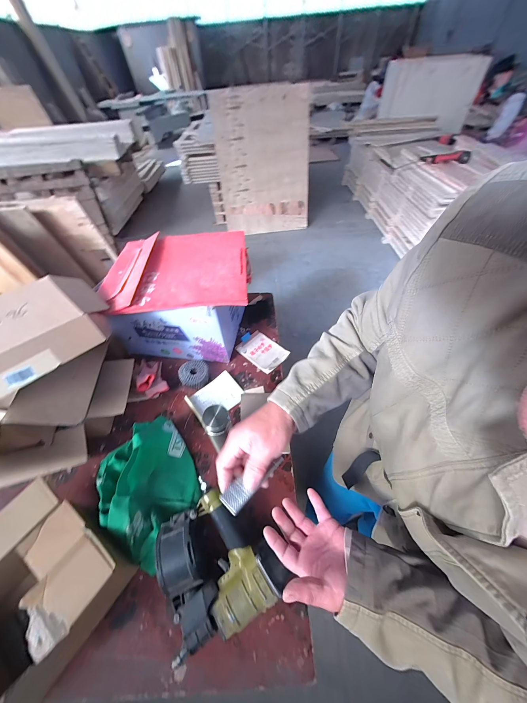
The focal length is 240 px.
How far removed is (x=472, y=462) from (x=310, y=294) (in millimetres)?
2203

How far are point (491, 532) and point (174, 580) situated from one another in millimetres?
562

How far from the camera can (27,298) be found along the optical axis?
0.659 metres

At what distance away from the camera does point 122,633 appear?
51.0cm

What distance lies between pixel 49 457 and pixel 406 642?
83.6 cm

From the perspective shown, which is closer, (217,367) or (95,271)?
(217,367)

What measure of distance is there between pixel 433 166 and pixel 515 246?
9.035 feet

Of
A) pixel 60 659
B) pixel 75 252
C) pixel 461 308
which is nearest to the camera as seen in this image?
pixel 461 308

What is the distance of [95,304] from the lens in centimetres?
68.5

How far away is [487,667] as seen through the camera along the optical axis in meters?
0.254

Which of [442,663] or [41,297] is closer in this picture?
[442,663]

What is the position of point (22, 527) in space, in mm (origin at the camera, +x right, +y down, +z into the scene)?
(-520, 379, 525)

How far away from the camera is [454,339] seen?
200mm

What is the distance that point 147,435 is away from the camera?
0.658 meters

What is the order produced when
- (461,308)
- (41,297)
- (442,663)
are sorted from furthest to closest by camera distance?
(41,297)
(442,663)
(461,308)

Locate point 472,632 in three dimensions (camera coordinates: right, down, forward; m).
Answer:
(0.235, 0.316, 0.274)

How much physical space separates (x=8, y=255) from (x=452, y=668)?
64.17 inches

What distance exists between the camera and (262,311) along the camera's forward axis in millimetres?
1111

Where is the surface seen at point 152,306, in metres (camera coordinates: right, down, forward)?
(-0.331, -0.136, 0.729)

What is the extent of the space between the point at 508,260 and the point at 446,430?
0.149 m

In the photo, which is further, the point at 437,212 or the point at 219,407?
the point at 437,212

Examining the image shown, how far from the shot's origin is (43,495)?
1.868 ft

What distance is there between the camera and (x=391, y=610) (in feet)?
0.975
